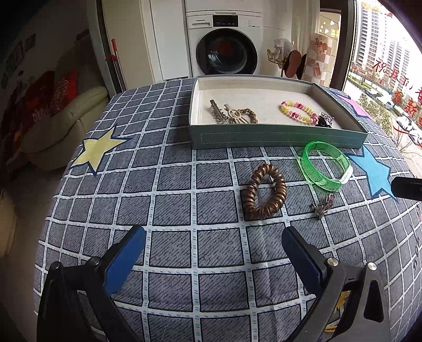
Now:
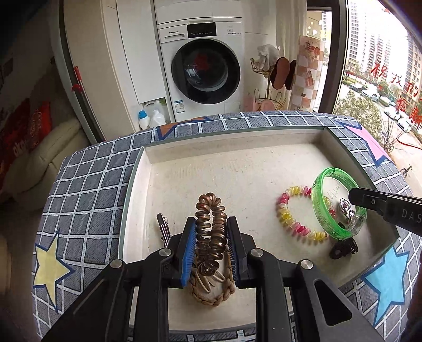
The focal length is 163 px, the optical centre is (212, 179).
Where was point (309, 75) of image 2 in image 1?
[317, 66]
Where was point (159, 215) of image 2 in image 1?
[212, 100]
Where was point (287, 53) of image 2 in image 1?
[300, 48]
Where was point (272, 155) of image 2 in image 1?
[277, 93]
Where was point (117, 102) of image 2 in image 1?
[147, 75]
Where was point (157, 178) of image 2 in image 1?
[205, 94]
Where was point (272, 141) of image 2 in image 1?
[277, 86]
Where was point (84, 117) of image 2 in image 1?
[113, 86]
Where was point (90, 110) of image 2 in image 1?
[121, 78]
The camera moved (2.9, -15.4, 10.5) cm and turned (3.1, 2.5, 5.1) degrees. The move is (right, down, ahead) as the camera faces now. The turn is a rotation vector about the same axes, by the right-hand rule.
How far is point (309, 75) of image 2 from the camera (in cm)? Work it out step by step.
Same point in image 1: (317, 66)
Lens distortion: too large to triangulate
Depth ~ 65.7 cm
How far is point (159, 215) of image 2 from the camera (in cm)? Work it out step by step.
Same point in image 1: (212, 100)
Lens distortion: too large to triangulate
Depth ~ 15.3 cm
